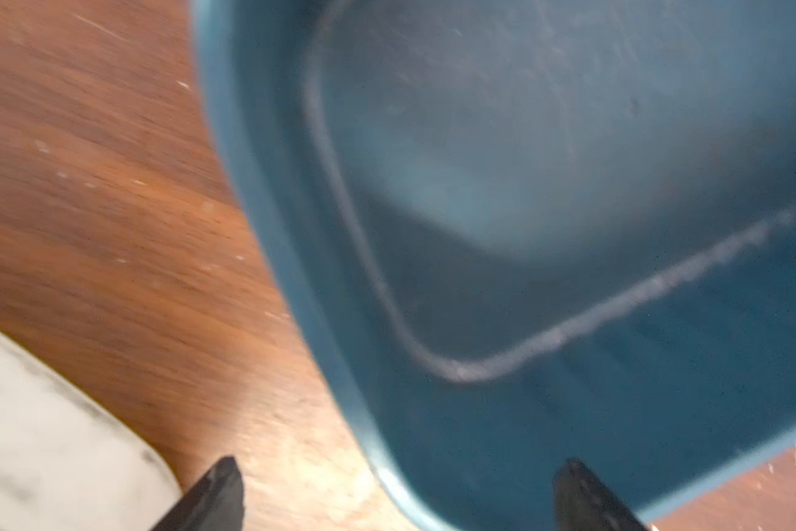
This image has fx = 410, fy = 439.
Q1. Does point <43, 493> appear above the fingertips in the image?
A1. no

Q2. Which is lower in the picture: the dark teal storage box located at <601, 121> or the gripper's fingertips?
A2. the gripper's fingertips

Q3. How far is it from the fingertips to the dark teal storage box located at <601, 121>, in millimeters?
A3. 124mm

